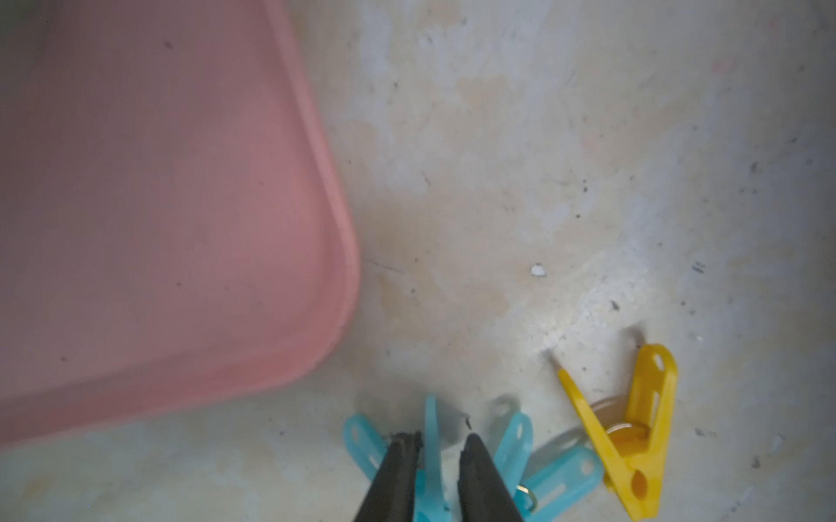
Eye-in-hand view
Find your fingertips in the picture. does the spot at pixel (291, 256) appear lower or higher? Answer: higher
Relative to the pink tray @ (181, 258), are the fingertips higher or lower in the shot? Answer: lower
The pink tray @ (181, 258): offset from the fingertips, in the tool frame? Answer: left: 2.7 inches, up: 2.2 inches and forward: 0.5 inches
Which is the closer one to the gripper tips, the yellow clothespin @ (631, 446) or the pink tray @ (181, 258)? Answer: the yellow clothespin
